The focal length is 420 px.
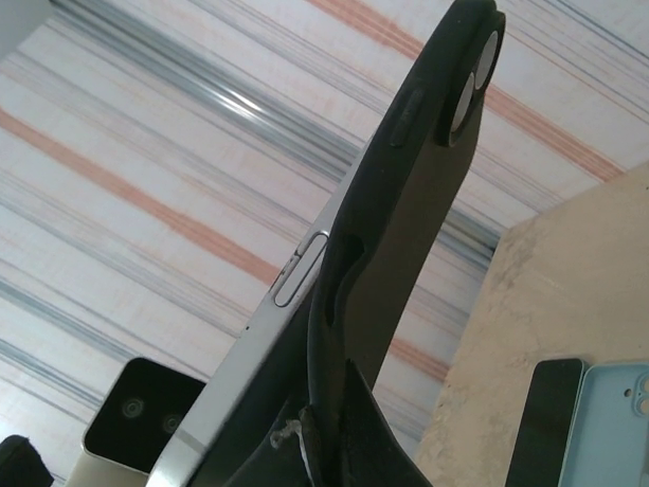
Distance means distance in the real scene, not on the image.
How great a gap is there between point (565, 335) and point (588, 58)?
297 millimetres

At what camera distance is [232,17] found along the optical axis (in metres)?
0.631

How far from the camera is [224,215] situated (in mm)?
738

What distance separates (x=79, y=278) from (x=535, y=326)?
67.5cm

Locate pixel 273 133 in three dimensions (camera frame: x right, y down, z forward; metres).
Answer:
(-0.096, -0.207, 0.788)

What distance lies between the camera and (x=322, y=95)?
0.687m

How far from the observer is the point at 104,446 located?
164 mm

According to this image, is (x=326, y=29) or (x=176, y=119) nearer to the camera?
(x=326, y=29)

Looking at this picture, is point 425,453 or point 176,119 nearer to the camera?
point 425,453

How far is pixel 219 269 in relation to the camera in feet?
2.334

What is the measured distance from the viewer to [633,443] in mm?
323

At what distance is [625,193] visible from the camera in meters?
0.498

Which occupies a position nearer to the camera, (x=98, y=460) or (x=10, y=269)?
(x=98, y=460)

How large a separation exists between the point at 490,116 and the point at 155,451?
0.546 meters

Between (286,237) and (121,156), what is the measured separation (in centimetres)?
32.3

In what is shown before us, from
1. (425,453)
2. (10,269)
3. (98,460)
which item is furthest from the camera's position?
(10,269)

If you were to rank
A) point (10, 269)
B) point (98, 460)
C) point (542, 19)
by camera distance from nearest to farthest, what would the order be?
point (98, 460) → point (542, 19) → point (10, 269)

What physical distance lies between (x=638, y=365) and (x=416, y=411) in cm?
41.8

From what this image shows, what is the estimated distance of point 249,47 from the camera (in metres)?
0.671

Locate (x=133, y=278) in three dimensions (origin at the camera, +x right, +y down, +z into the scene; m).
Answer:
(-0.312, 0.058, 0.682)

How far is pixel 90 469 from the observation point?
6.30 inches

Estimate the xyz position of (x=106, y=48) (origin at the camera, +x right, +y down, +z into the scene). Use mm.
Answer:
(-411, -368, 779)

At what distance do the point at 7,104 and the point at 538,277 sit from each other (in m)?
0.904
